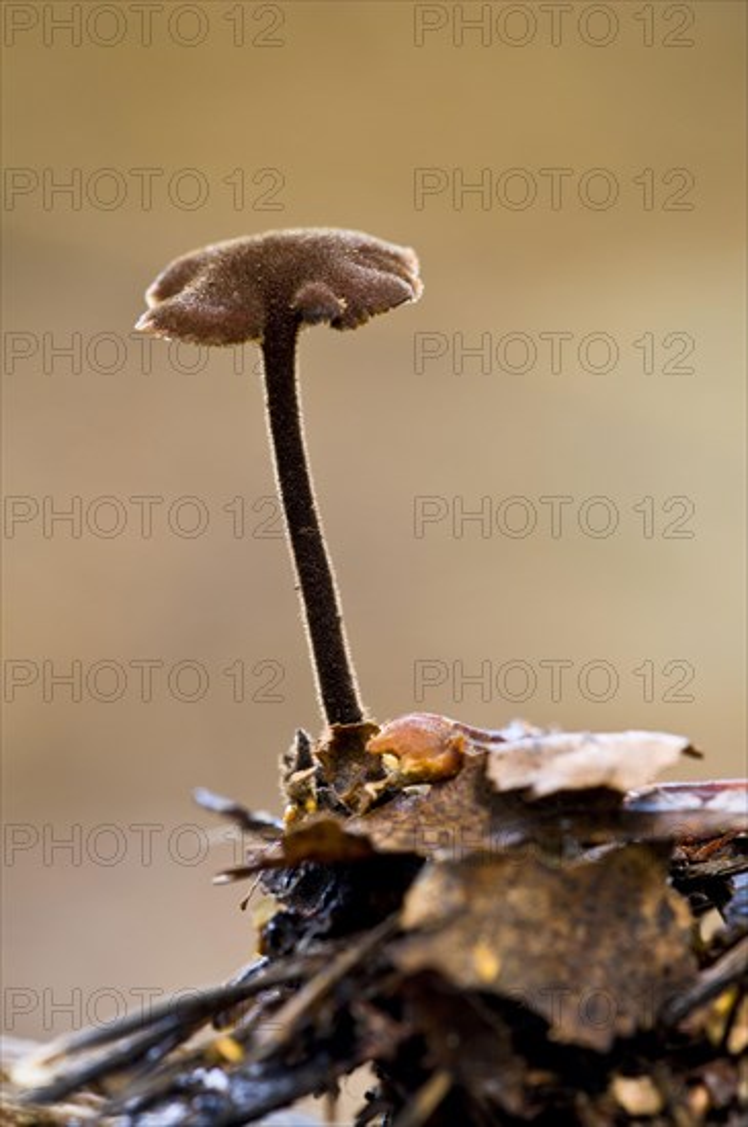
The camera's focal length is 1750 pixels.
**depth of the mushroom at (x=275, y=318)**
140 mm, roughly.

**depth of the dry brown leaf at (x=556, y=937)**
106 mm, roughly.

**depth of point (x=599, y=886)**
109 mm, roughly.

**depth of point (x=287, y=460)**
143 mm, roughly.

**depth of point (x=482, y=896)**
106 mm, roughly.

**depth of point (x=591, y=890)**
108 mm, roughly.

